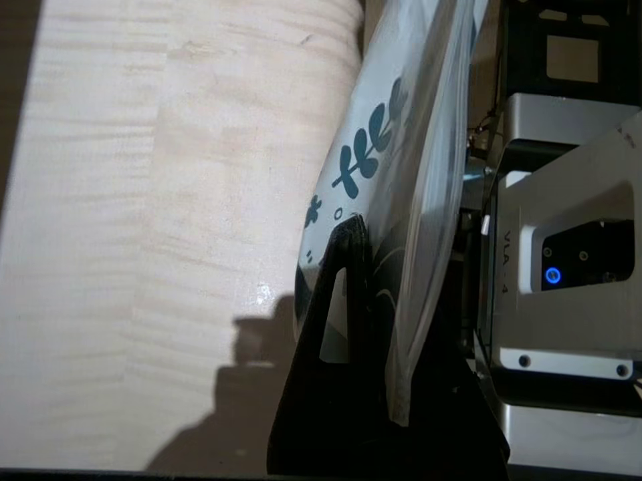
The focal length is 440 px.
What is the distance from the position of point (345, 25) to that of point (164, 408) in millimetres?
274

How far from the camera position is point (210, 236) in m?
0.265

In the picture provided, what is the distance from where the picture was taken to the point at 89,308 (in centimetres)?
25.2

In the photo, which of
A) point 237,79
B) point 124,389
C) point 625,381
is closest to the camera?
point 124,389

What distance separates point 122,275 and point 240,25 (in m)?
0.180

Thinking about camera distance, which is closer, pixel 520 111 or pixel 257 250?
pixel 257 250

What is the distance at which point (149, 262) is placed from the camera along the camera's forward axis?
10.22 inches

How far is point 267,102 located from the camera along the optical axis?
11.13 inches

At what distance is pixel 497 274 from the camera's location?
44.0 cm

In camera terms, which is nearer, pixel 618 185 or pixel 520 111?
pixel 618 185

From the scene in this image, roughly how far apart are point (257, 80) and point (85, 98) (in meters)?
0.108

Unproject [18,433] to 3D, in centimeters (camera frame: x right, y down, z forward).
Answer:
(-16.7, 10.7, 23.8)

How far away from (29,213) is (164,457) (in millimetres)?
164

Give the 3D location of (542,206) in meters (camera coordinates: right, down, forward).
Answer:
(0.190, -0.029, 0.365)

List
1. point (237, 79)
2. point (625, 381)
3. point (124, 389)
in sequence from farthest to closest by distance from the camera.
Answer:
point (625, 381), point (237, 79), point (124, 389)

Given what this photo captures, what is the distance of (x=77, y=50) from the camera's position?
0.910 ft

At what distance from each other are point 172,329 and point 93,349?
0.045 m

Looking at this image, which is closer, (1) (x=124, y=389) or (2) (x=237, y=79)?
(1) (x=124, y=389)

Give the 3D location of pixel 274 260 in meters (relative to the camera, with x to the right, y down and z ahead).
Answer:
(-0.028, 0.012, 0.267)

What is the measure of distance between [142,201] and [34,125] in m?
0.082

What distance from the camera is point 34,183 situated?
0.858 ft

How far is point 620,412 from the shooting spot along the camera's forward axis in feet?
1.334

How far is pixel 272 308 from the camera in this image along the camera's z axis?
0.262 metres
